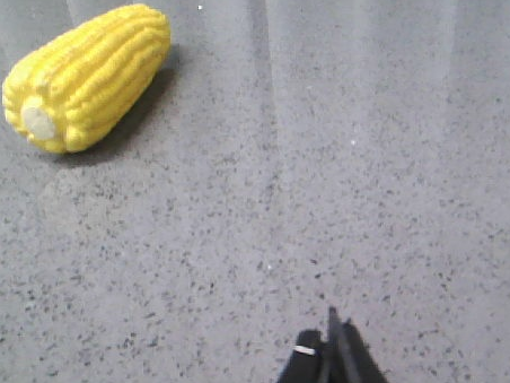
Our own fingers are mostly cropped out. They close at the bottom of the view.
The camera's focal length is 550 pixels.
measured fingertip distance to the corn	215 millimetres
